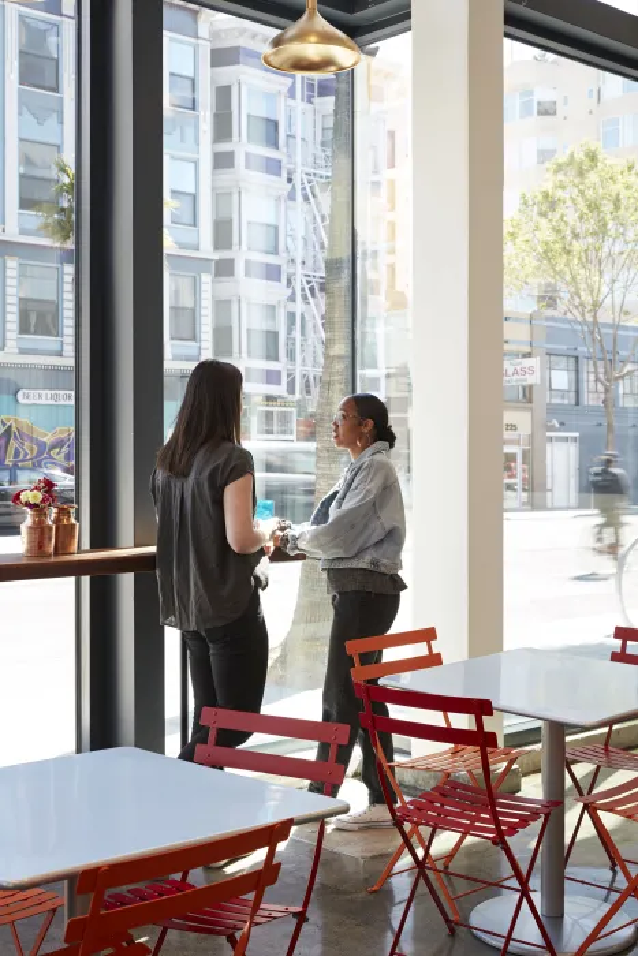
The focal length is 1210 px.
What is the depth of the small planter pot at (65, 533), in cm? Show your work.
Edge pixels: (65, 504), (66, 555)
Physical size ≈ 19.9 cm
Apparent size = √((66 − 65)² + (555 − 504)²) = 51 px
Depth = focal length × physical size ÷ apparent size = 1210 × 19.9 ÷ 51 = 472.1 cm
